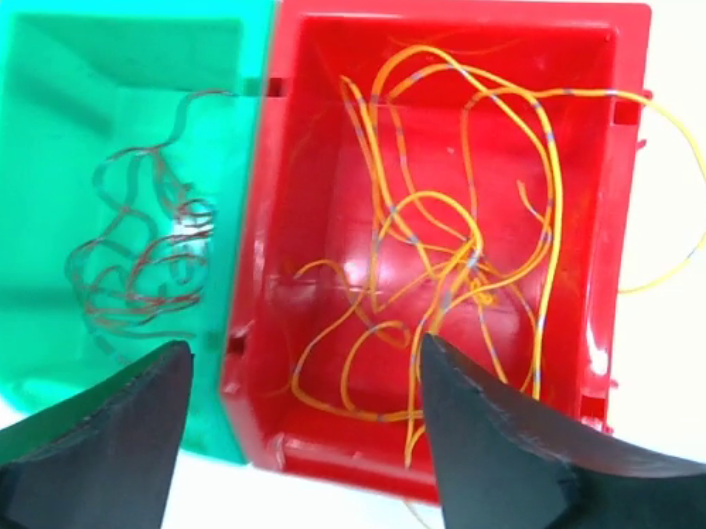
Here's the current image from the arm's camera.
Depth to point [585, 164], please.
In camera coordinates, point [585, 164] has a depth of 193 mm.
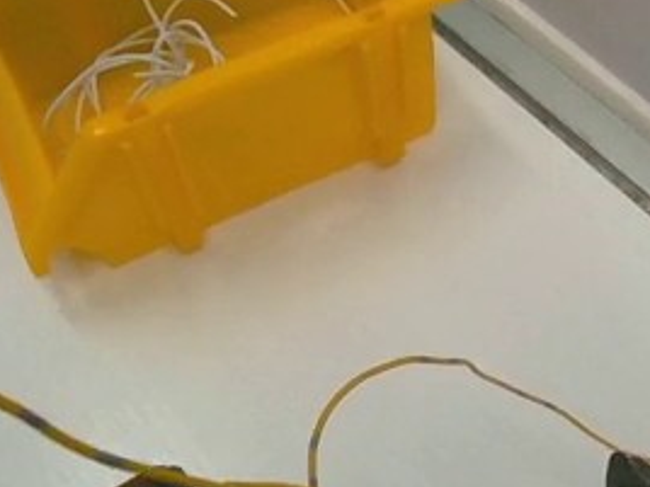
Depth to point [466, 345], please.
In camera coordinates, point [466, 345] has a depth of 351 mm.
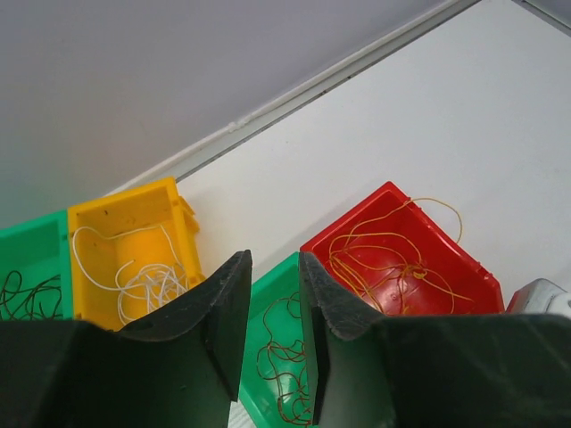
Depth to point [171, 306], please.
In camera coordinates, point [171, 306] has a depth of 87 mm.
